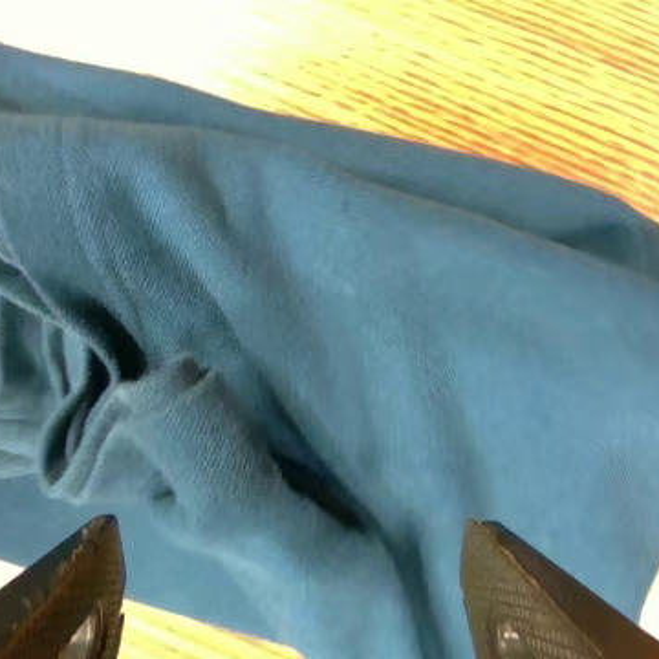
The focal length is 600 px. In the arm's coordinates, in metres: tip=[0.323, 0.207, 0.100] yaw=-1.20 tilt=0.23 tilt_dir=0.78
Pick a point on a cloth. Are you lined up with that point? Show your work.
Cloth: pixel (301, 339)
Where the gripper would land: (332, 392)
Offset right in the image ≈ -0.009 m
Offset up in the image ≈ 0.015 m
Image right, in the arm's axes = (cos(yaw), sin(yaw)) = (cos(-1.20), sin(-1.20)) = (0.362, -0.932)
Image up, in the arm's axes = (-sin(yaw), cos(yaw)) = (0.932, 0.362)
Move = offset right × image right + offset up × image up = -0.009 × (0.362, -0.932) + 0.015 × (0.932, 0.362) = (0.011, 0.014) m
Target = tip + move = (0.323, 0.207) + (0.011, 0.014) = (0.334, 0.221) m
Distance to move = √(0.011² + 0.014²) = 0.018 m
Lined up (within 0.02 m)? 0.018 < 0.02, so yes
